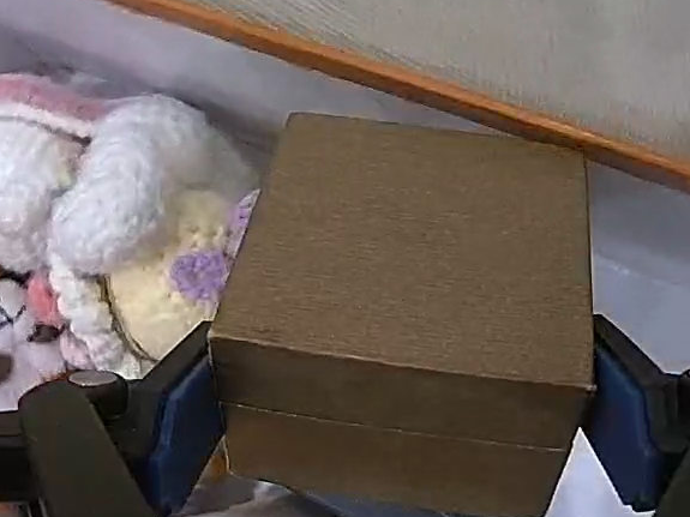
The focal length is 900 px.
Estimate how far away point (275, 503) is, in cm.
19.6
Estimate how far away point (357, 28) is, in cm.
31.9
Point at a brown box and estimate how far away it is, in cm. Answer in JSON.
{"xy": [403, 284], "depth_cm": 13.3}
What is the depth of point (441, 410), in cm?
12.5
